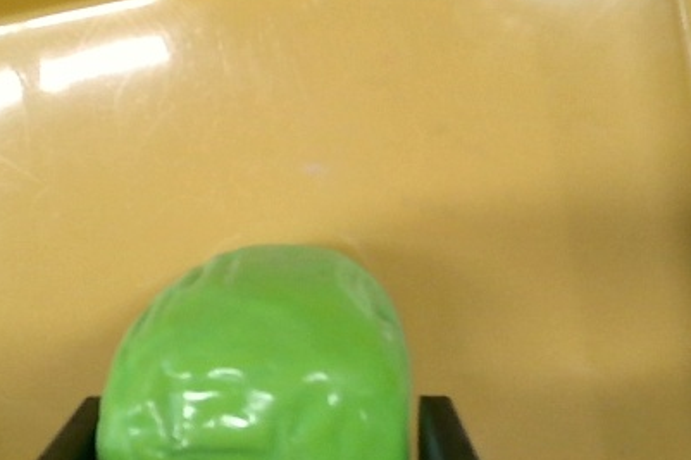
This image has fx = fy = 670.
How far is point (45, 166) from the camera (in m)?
0.185
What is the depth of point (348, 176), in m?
0.182
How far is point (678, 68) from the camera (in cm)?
17.6
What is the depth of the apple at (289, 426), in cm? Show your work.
Actual size ≈ 5.9 cm
Opposite edges: (97, 426), (409, 426)
Size in pixels = 409 - 97 = 312 px
Depth = focal length · actual size / size in pixels = 670 · 5.9 / 312 = 12.7 cm
